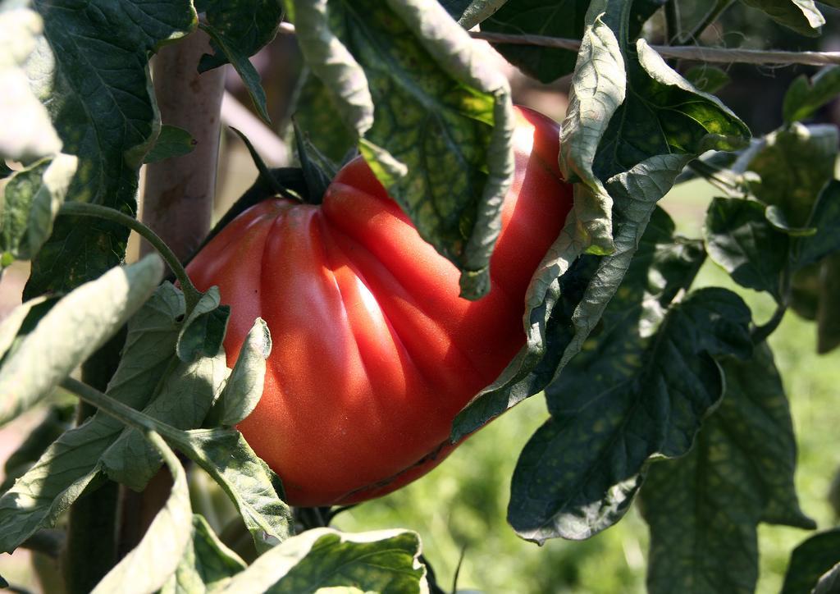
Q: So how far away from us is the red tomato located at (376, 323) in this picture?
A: The camera is separated from the red tomato located at (376, 323) by 0.346 m.
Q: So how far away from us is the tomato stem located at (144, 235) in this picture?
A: The camera is separated from the tomato stem located at (144, 235) by 0.313 m.
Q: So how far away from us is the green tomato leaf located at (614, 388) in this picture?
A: The camera is separated from the green tomato leaf located at (614, 388) by 0.400 m.
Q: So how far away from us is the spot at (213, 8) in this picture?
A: The camera is separated from the spot at (213, 8) by 0.337 m.
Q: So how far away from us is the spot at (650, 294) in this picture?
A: The camera is separated from the spot at (650, 294) by 0.415 m.
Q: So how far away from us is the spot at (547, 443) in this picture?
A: The camera is separated from the spot at (547, 443) by 0.389 m.
